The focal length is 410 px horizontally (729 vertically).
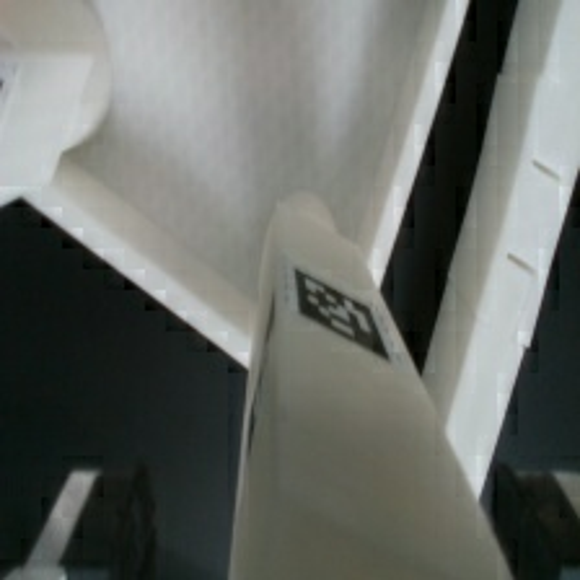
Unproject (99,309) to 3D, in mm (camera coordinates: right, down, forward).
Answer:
(-86, 6, 181)

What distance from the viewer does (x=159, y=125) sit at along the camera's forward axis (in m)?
0.17

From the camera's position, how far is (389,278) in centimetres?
17.8

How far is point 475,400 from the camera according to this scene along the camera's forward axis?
0.15 m

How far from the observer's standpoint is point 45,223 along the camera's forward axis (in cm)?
17.5

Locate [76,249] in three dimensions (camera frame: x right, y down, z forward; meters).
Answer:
(-0.094, -0.009, 0.176)

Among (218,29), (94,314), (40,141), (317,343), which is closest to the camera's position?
(317,343)

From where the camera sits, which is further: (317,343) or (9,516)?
(9,516)

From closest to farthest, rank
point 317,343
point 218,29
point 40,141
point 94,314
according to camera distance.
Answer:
point 317,343
point 40,141
point 218,29
point 94,314

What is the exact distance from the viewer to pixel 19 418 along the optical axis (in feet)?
0.62

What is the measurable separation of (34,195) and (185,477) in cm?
9.4

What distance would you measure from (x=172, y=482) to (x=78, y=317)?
0.196 feet

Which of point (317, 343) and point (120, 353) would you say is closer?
point (317, 343)

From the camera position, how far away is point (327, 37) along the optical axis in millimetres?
161

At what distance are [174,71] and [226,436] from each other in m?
0.09

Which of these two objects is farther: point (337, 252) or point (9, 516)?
point (9, 516)

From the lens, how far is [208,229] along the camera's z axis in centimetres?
17.4

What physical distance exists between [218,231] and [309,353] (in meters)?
0.11

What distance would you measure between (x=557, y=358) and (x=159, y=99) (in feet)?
0.60

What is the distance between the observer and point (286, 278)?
3.81 inches

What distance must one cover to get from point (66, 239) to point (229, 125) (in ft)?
0.25

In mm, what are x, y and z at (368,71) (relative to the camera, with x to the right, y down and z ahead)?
(30, -48, 163)

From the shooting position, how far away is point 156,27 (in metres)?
0.16
